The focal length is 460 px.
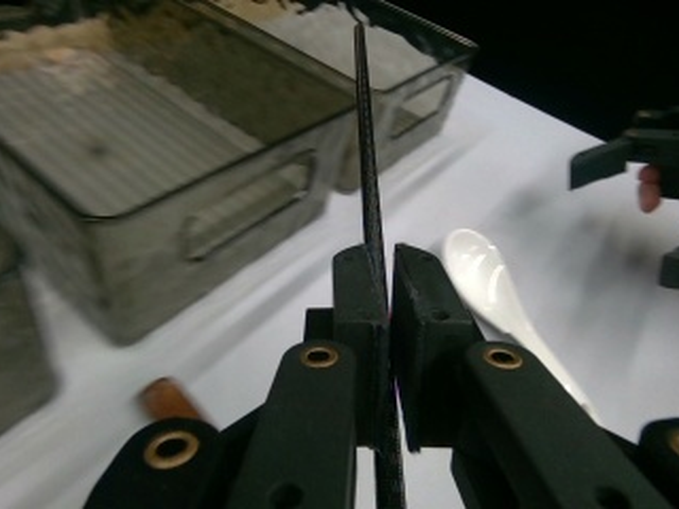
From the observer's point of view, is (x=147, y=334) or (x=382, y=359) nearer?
(x=382, y=359)

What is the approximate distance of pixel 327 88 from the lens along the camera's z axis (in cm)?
25.6

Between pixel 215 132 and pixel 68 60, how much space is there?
13.4cm

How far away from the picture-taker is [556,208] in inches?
14.28

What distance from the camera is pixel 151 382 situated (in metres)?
0.188

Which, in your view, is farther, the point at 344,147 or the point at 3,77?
the point at 3,77

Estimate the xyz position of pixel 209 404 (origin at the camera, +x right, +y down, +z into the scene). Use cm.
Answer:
(-5.5, 6.3, 19.3)

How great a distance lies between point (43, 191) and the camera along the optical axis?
6.11 inches

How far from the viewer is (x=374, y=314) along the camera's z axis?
0.076m

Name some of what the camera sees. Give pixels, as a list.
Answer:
- black chopstick (366, 160)

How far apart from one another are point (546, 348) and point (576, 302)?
7.0 cm

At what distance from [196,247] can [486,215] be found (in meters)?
0.220

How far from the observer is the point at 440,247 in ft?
0.981

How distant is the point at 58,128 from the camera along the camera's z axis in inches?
11.43

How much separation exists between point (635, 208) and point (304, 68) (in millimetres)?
311

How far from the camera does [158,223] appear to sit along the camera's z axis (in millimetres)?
165

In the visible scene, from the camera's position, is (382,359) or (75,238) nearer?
(382,359)

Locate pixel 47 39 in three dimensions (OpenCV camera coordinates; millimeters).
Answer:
(-216, -160, 339)
